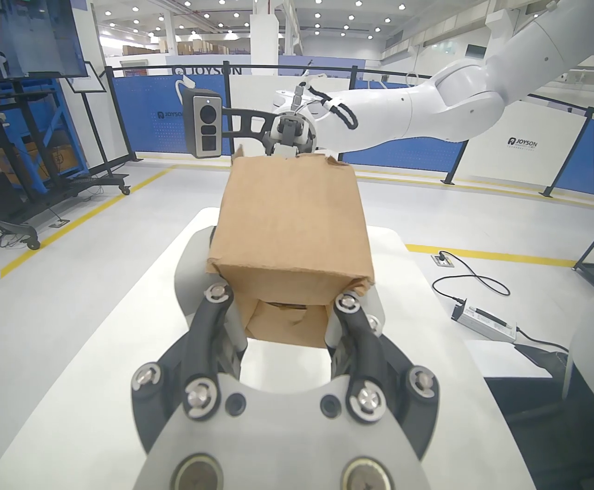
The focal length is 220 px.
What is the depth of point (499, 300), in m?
1.240
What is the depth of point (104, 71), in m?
2.489
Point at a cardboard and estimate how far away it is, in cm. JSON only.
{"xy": [289, 245], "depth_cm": 9.0}
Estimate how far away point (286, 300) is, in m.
0.108
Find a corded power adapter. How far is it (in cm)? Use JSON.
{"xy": [479, 320], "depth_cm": 103.2}
